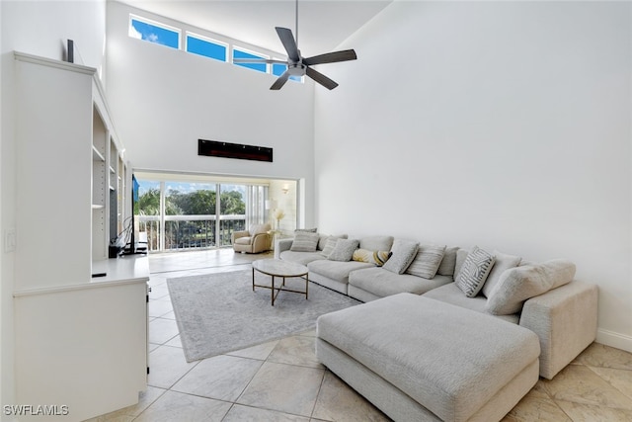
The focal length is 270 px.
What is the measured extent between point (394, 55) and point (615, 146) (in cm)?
338

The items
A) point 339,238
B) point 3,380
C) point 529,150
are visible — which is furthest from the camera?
point 339,238

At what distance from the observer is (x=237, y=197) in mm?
8758

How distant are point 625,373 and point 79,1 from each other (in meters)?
5.85

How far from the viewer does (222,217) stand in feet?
27.8

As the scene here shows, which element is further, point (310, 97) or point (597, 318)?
point (310, 97)

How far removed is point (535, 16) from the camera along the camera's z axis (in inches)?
119

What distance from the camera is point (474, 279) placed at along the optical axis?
2770mm

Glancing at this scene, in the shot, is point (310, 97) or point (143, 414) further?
point (310, 97)

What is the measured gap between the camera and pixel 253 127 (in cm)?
612

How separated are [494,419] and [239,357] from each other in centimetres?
184

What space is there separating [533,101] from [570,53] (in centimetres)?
49

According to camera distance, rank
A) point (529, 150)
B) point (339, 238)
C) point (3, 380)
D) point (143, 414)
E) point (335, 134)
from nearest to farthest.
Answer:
point (3, 380) → point (143, 414) → point (529, 150) → point (339, 238) → point (335, 134)

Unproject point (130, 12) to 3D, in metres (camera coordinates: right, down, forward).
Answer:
(-3.42, -3.67, 5.03)

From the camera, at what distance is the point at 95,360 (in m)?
1.64

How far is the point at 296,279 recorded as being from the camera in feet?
15.7

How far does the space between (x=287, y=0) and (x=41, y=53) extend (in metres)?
4.11

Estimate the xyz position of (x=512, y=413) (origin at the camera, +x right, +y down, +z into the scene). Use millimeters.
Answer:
(1221, 1261, 1697)

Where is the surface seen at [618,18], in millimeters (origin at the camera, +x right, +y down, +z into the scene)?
(2760, -1756, 2484)

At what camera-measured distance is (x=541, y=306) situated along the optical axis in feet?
6.53

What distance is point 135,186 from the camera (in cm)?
432

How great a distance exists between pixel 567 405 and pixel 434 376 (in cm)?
117

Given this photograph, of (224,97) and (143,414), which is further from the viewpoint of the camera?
(224,97)
